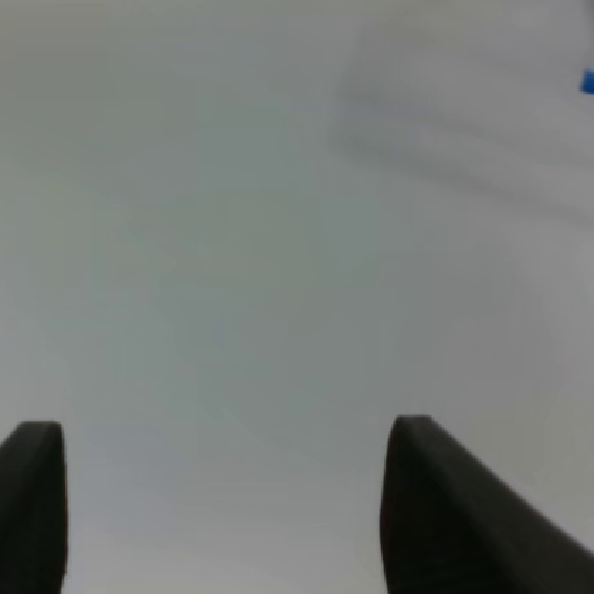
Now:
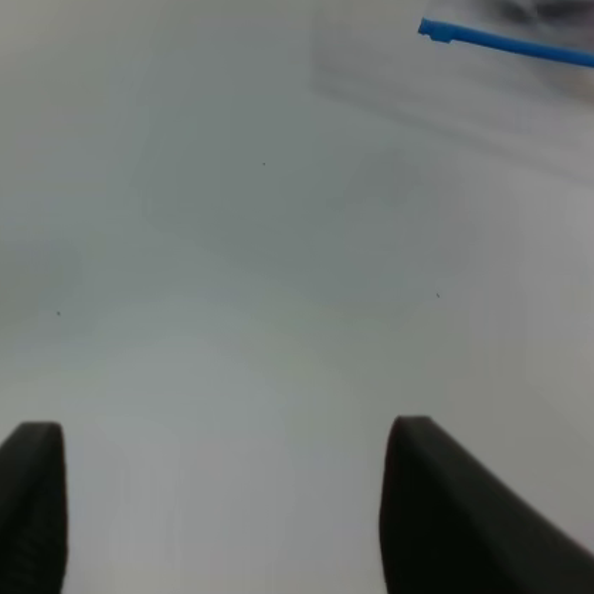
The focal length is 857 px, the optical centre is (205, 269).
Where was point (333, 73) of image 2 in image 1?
[423, 167]
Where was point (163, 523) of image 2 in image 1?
out of view
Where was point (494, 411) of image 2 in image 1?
out of view
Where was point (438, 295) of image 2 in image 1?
hidden
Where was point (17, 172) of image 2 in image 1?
[3, 385]
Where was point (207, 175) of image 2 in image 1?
[256, 364]
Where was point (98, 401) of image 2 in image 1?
out of view
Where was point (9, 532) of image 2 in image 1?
on the gripper
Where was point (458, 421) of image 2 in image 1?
out of view
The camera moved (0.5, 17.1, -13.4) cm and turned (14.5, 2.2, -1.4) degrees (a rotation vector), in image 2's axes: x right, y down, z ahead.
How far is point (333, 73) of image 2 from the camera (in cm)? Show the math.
Match in image 1: (423, 167)
Lens distortion: small
Corrected for the turn = (423, 167) rotated by (-14.5, -2.2, 1.4) degrees = (388, 390)
Parallax in y = 390 - 73 = 317 px
Pixels from centre = 390 - 269 = 121 px
Depth = (focal length * move down - pixels from centre * move ahead) / parallax = (857 * 17.1 - 121 * (-13.4)) / 317 = (14654.7 - (-1621.4)) / 317 = 16276.1 / 317 = 51.3 cm
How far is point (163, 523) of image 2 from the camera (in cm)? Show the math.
Match in image 1: out of view, so can't triangulate
Depth: about 34.3 cm
